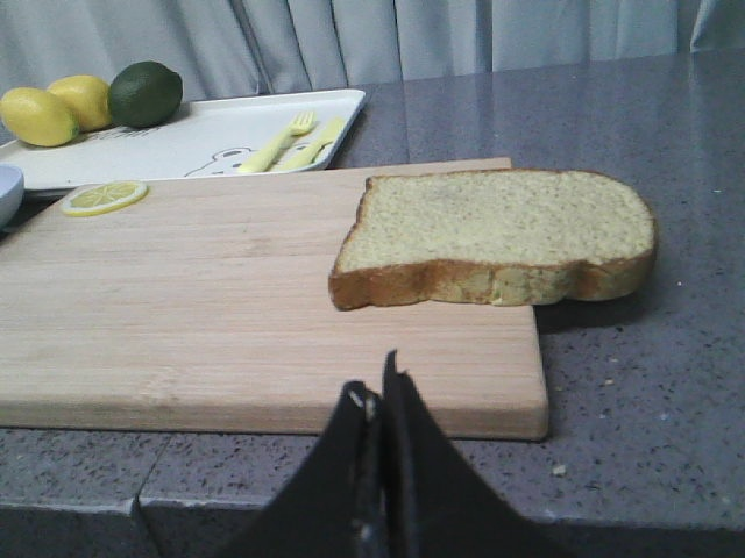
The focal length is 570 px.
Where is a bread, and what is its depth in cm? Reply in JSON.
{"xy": [510, 237], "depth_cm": 26.2}
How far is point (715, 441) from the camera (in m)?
0.188
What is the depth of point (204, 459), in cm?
20.9
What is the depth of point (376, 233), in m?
0.282
